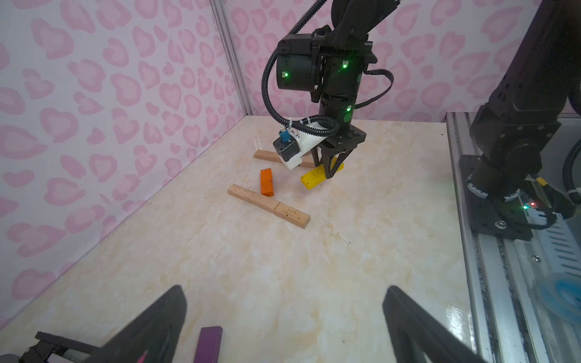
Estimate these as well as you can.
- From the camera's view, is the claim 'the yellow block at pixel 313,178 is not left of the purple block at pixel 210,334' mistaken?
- No
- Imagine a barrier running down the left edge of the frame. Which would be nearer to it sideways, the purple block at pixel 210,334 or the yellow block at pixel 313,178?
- The purple block
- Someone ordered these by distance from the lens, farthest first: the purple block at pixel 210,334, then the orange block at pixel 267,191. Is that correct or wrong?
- Wrong
